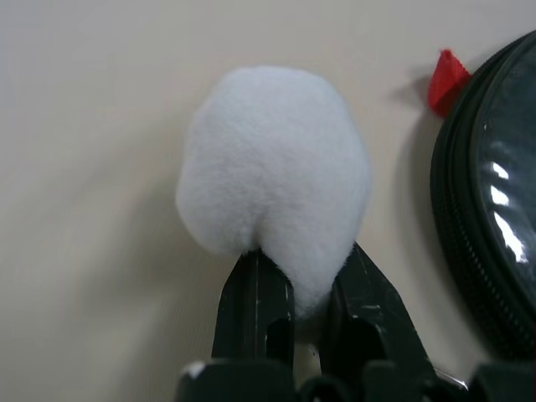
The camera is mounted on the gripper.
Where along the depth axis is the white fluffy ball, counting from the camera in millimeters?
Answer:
66
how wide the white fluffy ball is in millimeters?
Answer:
45
